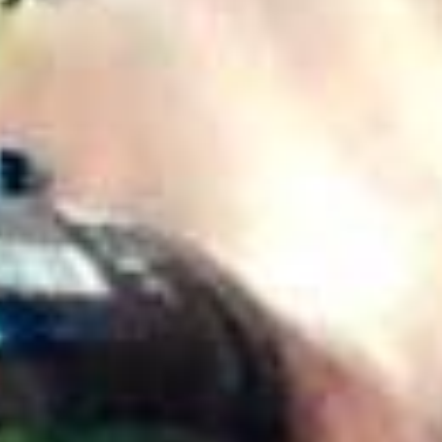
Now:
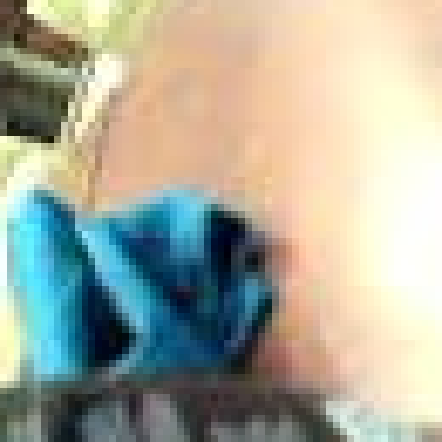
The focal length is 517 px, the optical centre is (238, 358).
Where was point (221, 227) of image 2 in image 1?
[9, 164]
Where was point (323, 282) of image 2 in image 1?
[74, 177]
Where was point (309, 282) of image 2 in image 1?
[68, 182]
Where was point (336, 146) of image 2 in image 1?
[81, 98]
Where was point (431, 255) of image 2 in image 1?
[116, 130]
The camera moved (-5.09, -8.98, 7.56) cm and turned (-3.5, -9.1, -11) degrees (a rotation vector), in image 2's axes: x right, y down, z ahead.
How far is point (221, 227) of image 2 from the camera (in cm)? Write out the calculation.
Match in image 1: (9, 164)
Lens distortion: too large to triangulate
Depth by eye ≈ 19.3 cm
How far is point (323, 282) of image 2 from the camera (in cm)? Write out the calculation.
Match in image 1: (74, 177)
Lens distortion: too large to triangulate
Depth by eye ≈ 16.7 cm
